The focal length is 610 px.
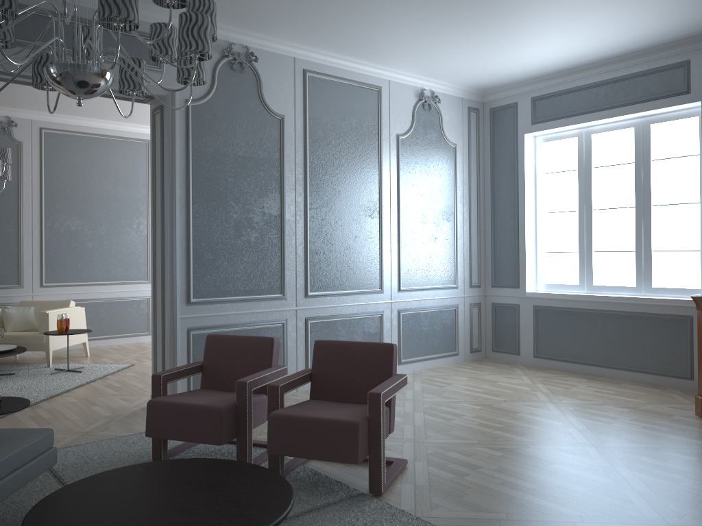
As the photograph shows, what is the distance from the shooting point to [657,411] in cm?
414

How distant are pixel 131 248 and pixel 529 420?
5.51 metres

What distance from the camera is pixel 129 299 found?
25.0ft

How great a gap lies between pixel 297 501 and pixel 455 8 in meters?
3.24

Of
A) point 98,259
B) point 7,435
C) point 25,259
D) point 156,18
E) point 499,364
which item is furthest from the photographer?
point 98,259

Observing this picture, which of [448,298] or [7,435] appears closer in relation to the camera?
[7,435]

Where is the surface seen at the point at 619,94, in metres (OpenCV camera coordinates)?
(2.30, -1.35, 5.21)

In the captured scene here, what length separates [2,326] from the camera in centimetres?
630

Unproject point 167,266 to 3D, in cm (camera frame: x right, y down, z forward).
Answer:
(-126, 9, 418)

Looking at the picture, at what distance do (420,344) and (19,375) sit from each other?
12.1ft

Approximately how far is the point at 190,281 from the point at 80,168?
12.7ft

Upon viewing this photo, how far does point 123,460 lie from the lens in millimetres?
3187

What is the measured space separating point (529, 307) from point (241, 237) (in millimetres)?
2970

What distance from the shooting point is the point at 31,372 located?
564cm

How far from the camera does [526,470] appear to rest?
3029mm

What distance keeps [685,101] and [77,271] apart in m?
6.52

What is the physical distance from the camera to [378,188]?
539 centimetres

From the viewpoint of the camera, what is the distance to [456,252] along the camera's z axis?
6.03 m

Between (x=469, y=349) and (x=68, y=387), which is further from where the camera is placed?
(x=469, y=349)

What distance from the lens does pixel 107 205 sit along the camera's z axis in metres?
7.46

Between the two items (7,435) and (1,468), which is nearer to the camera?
(1,468)

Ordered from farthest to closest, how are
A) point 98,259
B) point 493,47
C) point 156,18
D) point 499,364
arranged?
point 98,259 > point 499,364 > point 493,47 > point 156,18

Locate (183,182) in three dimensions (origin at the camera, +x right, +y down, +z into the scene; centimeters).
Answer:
(-117, -49, 423)
